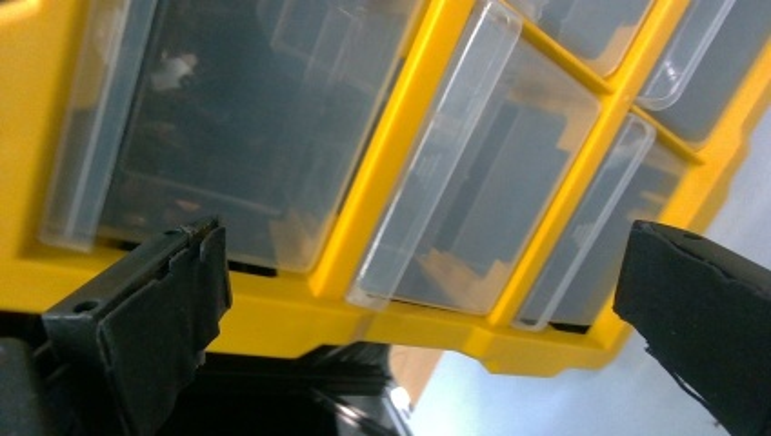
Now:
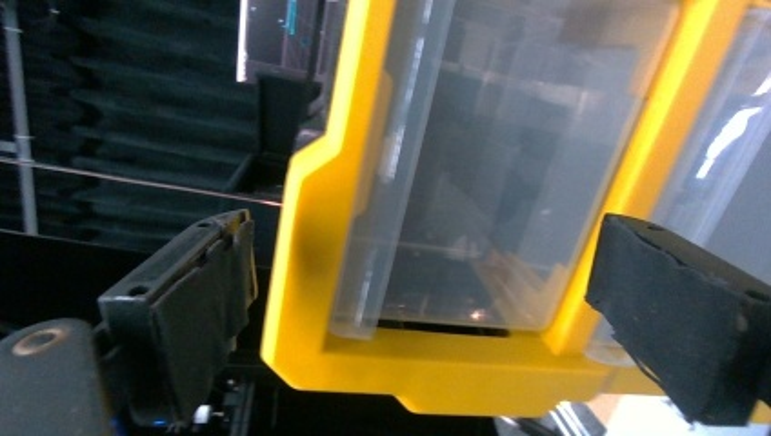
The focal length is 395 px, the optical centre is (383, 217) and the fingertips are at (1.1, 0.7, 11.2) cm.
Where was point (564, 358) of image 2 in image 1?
[323, 300]
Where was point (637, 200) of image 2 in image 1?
[385, 158]
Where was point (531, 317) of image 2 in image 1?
[301, 259]
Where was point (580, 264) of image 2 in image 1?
[342, 215]
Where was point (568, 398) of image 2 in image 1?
[324, 340]
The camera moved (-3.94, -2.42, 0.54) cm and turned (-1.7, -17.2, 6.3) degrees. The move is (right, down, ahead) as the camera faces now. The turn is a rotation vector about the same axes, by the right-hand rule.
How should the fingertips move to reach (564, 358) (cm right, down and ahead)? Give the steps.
In image 1: (323, 300)
Lens distortion: small
Corrected for the turn = (323, 300) rotated by (1.7, 17.2, -6.3) degrees = (451, 288)
Parallax in x = 451 - 564 = -113 px
Pixels from centre = 451 - 383 = 68 px
Depth = (focal length * move right - pixels from centre * move ahead) / parallax = (395 * (-3.94) - 68 * 0.54) / (-113) = (-1556.3 - 36.72) / (-113) = -1593.02 / (-113) = 14.1 cm
Right of the camera = (x - centre x) * depth / focal length = (564 - 383) * 14.1 / 395 = 6.5 cm
Down from the camera = (y - centre y) * depth / focal length = (358 - 217) * 14.1 / 395 = 5.0 cm
Offset = (right, down, depth) - fingertips = (6.5, 5.0, 14.1) - (1.1, 0.7, 11.2) = (5.4, 4.3, 2.9) cm
Would closing now pinch that exact spot? no
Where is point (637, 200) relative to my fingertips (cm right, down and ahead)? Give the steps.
In image 1: (385, 158)
Lens distortion: small
Corrected for the turn = (385, 158) rotated by (1.7, 17.2, -6.3) degrees = (500, 136)
Parallax in x = 500 - 637 = -137 px
Pixels from centre = 500 - 383 = 117 px
Depth = (focal length * move right - pixels from centre * move ahead) / parallax = (395 * (-3.94) - 117 * 0.54) / (-137) = (-1556.3 - 63.18) / (-137) = -1619.48 / (-137) = 11.8 cm
Right of the camera = (x - centre x) * depth / focal length = (637 - 383) * 11.8 / 395 = 7.6 cm
Down from the camera = (y - centre y) * depth / focal length = (200 - 217) * 11.8 / 395 = -0.5 cm
Offset = (right, down, depth) - fingertips = (7.6, -0.5, 11.8) - (1.1, 0.7, 11.2) = (6.5, -1.2, 0.6) cm
Would closing now pinch that exact spot? no
